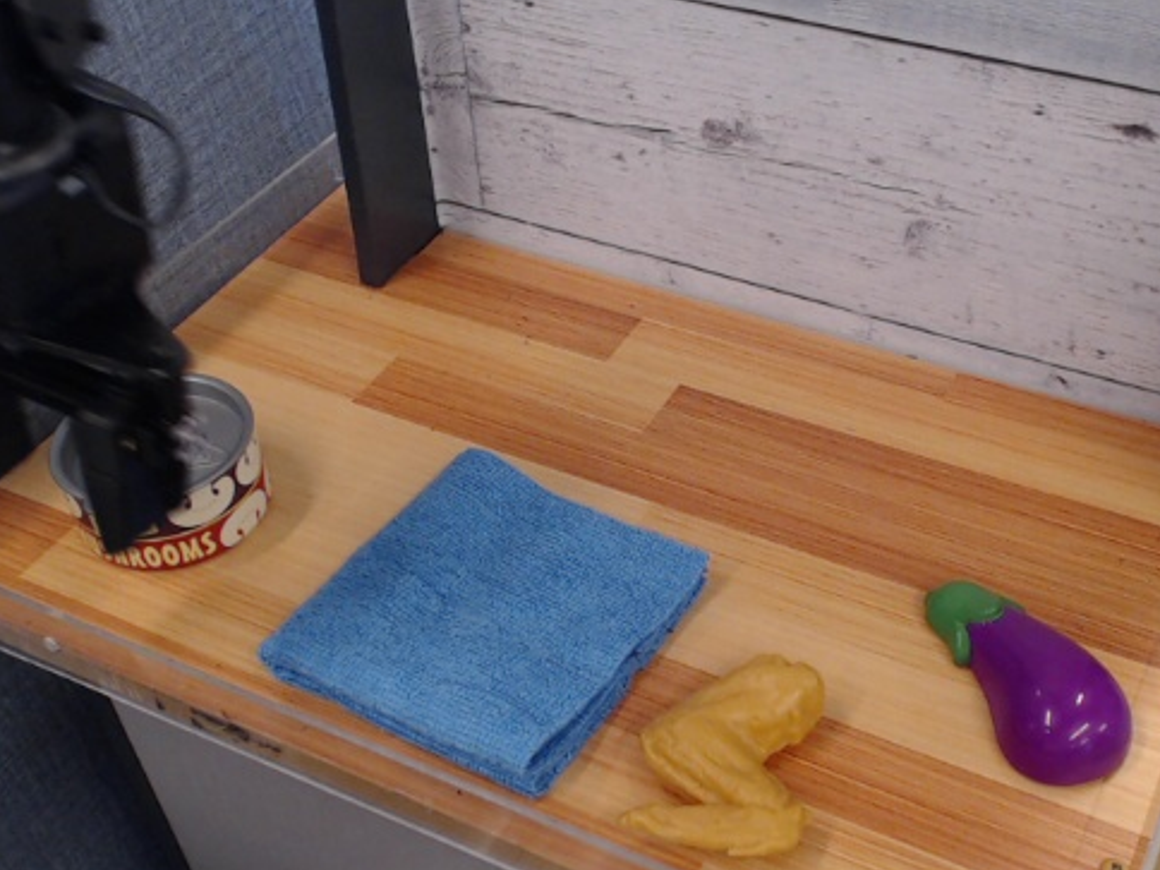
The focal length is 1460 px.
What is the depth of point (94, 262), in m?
0.362
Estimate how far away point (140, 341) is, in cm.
35.1
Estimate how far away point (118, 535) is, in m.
0.380
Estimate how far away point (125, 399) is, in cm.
35.6
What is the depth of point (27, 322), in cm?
34.8
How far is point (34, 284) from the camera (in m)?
0.345
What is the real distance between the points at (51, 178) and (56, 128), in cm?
1.2
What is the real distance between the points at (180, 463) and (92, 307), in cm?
4.8
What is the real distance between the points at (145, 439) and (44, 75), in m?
0.088
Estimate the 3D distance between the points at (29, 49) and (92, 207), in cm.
4.7
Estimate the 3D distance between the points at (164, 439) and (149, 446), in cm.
0.7
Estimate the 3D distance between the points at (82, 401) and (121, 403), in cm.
1.7
